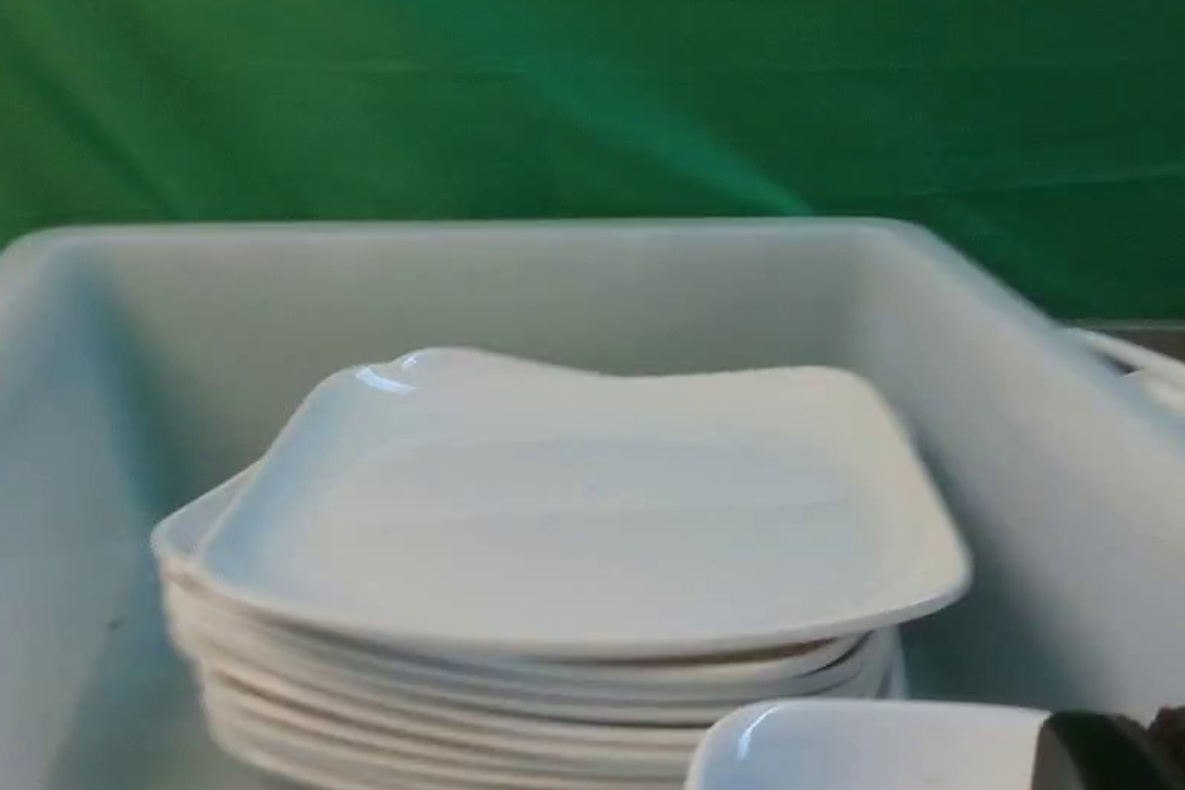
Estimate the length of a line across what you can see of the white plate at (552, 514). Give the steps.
True span ~ 24.5 cm
Opposite edges: (232, 507), (948, 515)
Span in pixels = sqrt((948 - 232)**2 + (515 - 507)**2) = 716 px
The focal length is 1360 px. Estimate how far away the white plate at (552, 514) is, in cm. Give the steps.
Depth = focal length * true span / span in pixels = 1360 * 24.5 / 716 = 46.5 cm
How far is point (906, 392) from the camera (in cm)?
59.6
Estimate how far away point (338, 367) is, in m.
0.640
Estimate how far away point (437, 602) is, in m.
0.422
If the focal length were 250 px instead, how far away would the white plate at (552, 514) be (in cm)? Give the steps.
Depth = focal length * true span / span in pixels = 250 * 24.5 / 716 = 8.6 cm
